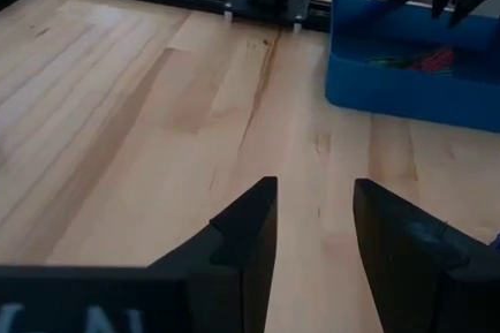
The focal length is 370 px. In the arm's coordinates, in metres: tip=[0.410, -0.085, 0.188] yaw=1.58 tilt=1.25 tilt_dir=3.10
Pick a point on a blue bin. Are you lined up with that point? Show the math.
Blue bin: at (486, 97)
Going straight down, the gripper lands: below the image
Gap right in the image ≈ 0.233 m
Gap up in the image ≈ 0.275 m
Image right, in the arm's axes = (cos(yaw), sin(yaw)) = (cos(1.58), sin(1.58)) = (-0.009, 1.000)
Image up, in the arm's axes = (-sin(yaw), cos(yaw)) = (-1.000, -0.009)
Move = gap right × image right + gap up × image up = 0.233 × (-0.009, 1.000) + 0.275 × (-1.000, -0.009) = (-0.277, 0.231) m
Goal = tip + move = (0.410, -0.085) + (-0.277, 0.231) = (0.133, 0.146) m
Length of the move = √((-0.277)² + 0.231²) = 0.361 m
Lined up (within 0.02 m)? 0.361 ≥ 0.02, so no
